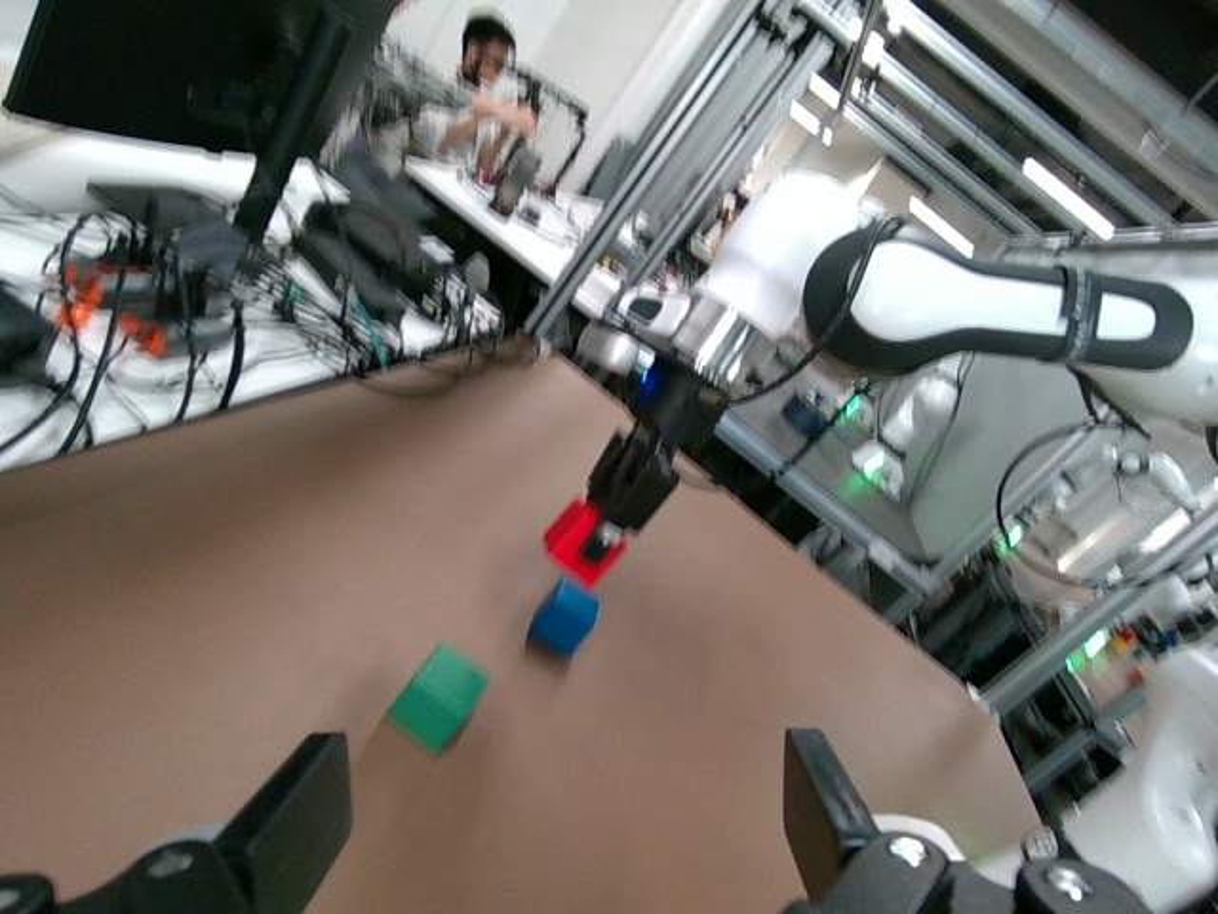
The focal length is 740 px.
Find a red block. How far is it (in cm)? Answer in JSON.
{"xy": [587, 539], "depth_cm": 60.7}
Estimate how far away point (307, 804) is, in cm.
12.9
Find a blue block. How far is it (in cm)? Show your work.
Pixel: (566, 617)
Edge pixels: (543, 604), (589, 633)
Size in the image = sqrt((589 - 543)**2 + (633 - 604)**2) = 54 px
Physical size ~ 5.6 cm
Distance from the camera = focal length * physical size / size in the image = 740 * 5.6 / 54 = 76.7 cm
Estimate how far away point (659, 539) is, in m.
1.13
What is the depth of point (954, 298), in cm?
50.4
